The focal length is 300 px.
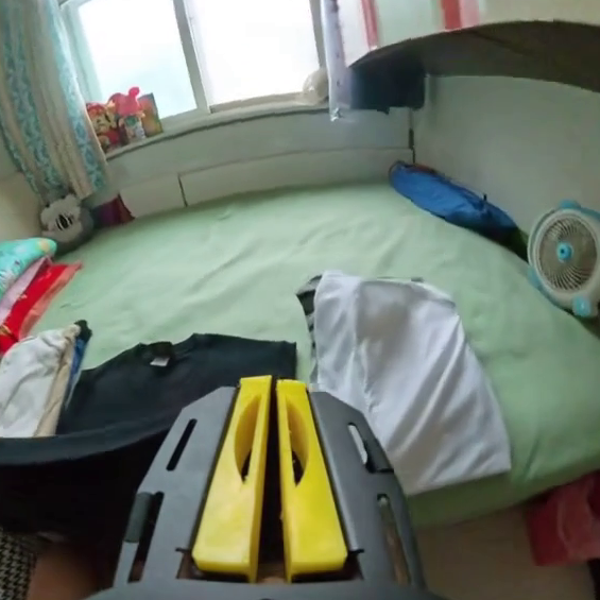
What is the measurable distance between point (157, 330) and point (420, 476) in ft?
2.405

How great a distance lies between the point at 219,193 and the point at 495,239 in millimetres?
1577

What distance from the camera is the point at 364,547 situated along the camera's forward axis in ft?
0.160

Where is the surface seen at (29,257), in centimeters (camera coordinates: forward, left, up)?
(107.7, 125.1, 30.5)

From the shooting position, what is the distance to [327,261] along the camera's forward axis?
987mm

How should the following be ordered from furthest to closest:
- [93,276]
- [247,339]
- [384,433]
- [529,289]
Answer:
[93,276]
[529,289]
[247,339]
[384,433]

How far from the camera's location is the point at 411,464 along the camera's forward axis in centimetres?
37.9

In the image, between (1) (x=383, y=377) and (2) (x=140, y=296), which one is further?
(2) (x=140, y=296)

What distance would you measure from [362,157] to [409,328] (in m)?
1.677

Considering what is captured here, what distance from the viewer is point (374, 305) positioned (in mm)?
531

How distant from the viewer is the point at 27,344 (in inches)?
25.44

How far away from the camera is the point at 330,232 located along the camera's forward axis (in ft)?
3.953

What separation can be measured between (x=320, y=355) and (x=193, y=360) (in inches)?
12.84

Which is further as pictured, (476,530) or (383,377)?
(476,530)

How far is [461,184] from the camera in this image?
4.843 feet

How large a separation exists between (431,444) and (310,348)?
32.4 centimetres

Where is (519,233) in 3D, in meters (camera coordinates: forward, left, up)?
(1.092, -0.917, 0.343)

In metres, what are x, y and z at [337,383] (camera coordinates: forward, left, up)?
(0.470, -0.062, -0.134)

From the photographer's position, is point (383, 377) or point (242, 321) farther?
point (242, 321)

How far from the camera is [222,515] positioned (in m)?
0.055

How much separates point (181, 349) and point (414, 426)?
1.848ft

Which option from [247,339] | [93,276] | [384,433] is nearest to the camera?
[384,433]

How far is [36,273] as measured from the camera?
3.671ft
